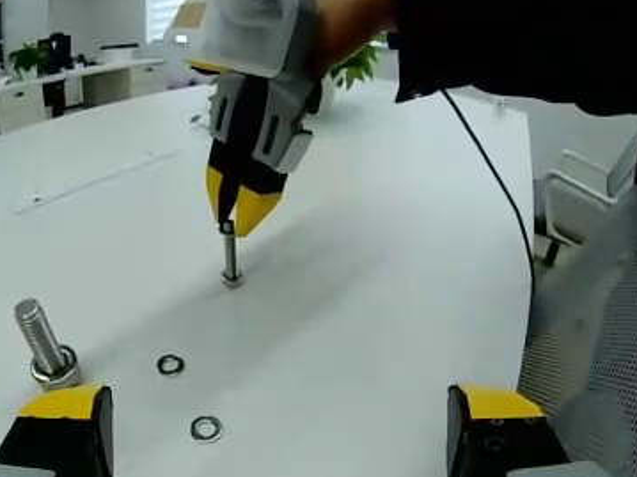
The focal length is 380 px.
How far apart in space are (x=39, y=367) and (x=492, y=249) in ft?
1.475

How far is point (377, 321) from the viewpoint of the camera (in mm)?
291

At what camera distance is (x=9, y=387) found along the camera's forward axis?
0.582ft

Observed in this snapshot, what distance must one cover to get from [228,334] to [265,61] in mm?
188

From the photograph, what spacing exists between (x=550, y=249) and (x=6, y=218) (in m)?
1.615

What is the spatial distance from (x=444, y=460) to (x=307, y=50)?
0.258 metres

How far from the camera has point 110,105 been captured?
989 mm

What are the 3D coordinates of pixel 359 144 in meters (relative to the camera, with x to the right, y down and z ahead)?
(0.083, -0.184, 0.723)

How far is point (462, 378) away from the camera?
244 millimetres

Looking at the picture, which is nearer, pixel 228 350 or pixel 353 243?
pixel 228 350

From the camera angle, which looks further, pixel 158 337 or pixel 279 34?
pixel 158 337

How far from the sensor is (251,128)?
261 mm

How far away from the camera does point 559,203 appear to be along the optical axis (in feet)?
3.932

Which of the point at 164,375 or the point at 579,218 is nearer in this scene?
the point at 164,375

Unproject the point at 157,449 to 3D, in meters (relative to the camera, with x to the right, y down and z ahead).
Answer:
(-0.087, 0.121, 0.174)

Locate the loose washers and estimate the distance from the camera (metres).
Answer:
(173, 366), 0.229 metres

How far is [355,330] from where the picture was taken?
280 mm

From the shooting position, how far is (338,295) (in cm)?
31.7
